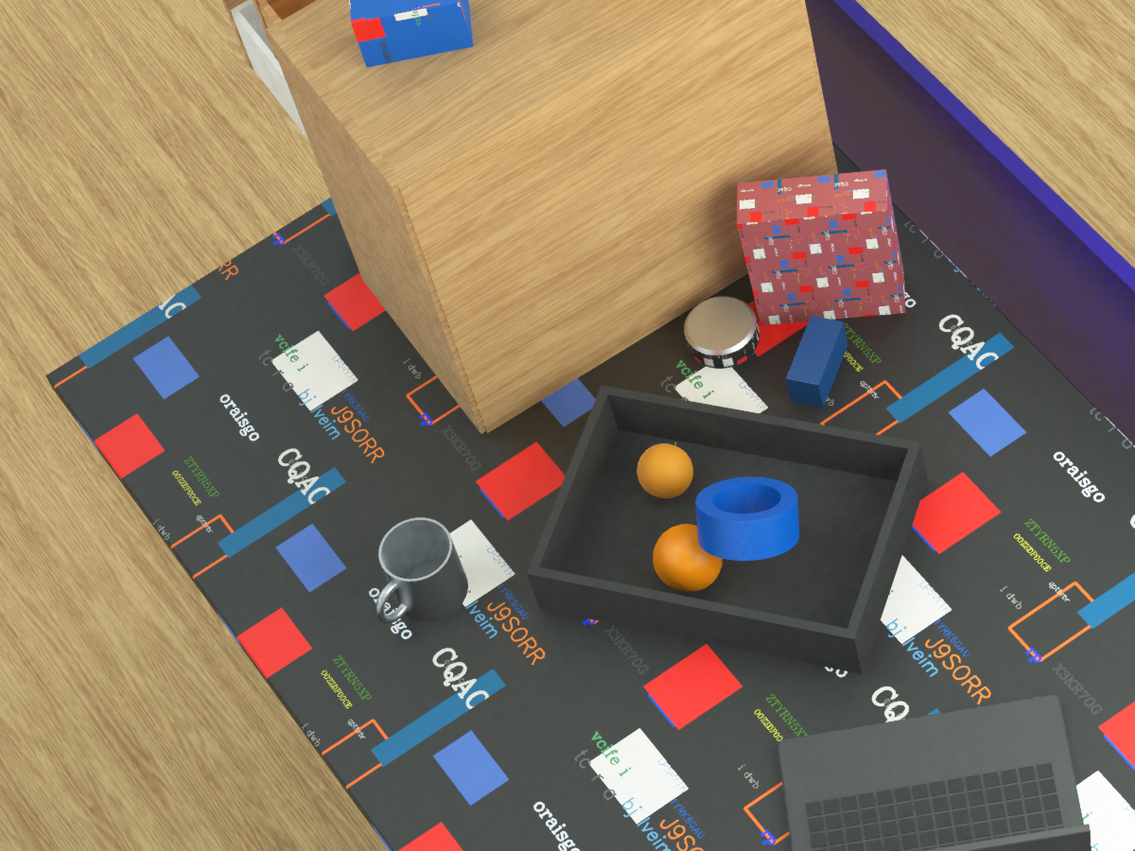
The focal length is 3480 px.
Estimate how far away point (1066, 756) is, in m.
3.670
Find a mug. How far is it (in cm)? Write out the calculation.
Location: (421, 572)
Edges: (421, 517), (421, 620)
Span in pixels = 620 - 517 = 103 px
True span: about 11.6 cm
Distance = focal length * true span / span in pixels = 3480 * 11.6 / 103 = 391.9 cm
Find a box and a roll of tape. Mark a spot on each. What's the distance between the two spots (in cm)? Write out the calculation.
Box: at (410, 28), depth: about 374.6 cm
Roll of tape: at (747, 518), depth: about 375.6 cm
Gap across the image: about 64.2 cm
Depth gap = 375.6 - 374.6 = 1.0 cm
Distance = sqrt(gap across the image^2 + depth gap^2) = sqrt(64.2^2 + 1.0^2) = 64.2 cm
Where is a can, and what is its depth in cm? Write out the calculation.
Location: (722, 332)
Edges: (687, 341), (757, 323)
Span in pixels = sqrt((757 - 687)^2 + (341 - 323)^2) = 72 px
True span: about 8.3 cm
Distance = focal length * true span / span in pixels = 3480 * 8.3 / 72 = 401.2 cm
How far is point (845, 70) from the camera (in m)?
4.255
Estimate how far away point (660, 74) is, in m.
3.791
